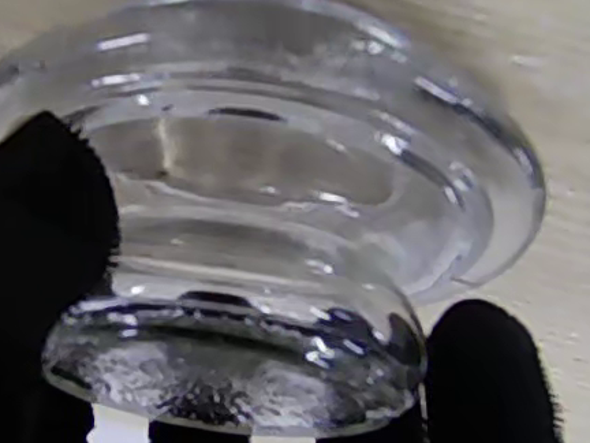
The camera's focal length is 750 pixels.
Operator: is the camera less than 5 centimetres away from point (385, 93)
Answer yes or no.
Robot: no
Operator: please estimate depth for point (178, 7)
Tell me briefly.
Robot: The range from the camera to point (178, 7) is 10.9 centimetres.
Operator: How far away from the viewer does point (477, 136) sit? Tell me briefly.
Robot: Looking through the camera, point (477, 136) is about 12.1 centimetres away.
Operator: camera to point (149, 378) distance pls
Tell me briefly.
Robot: Seen from the camera, point (149, 378) lies at a depth of 11.3 centimetres.
